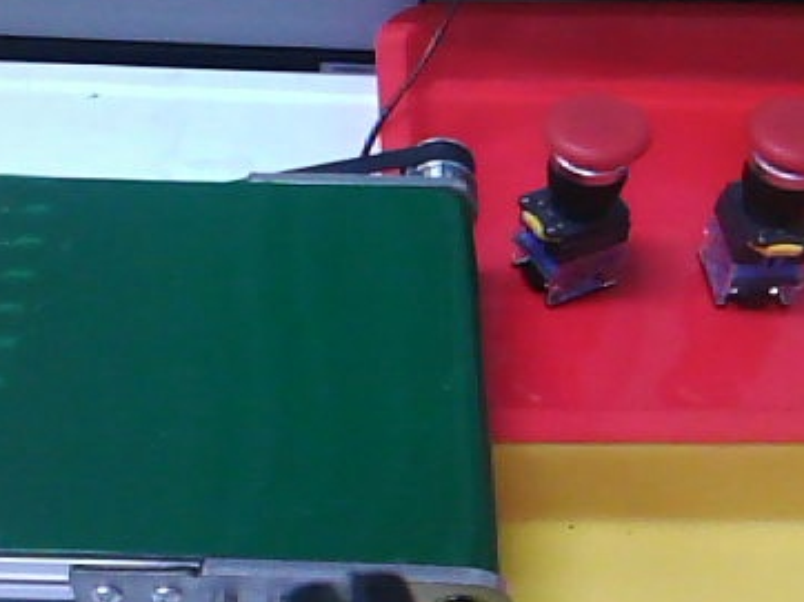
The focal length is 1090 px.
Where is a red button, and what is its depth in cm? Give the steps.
Position in the image: (600, 132)
Edge pixels: (547, 133), (649, 133)
Size in pixels = 649 − 547 = 102 px
Actual size ≈ 3.5 cm
Distance from the camera = focal length × actual size / size in pixels = 1090 × 3.5 / 102 = 37.4 cm
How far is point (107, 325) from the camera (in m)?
0.331
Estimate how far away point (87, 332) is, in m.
0.329
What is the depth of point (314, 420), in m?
0.309
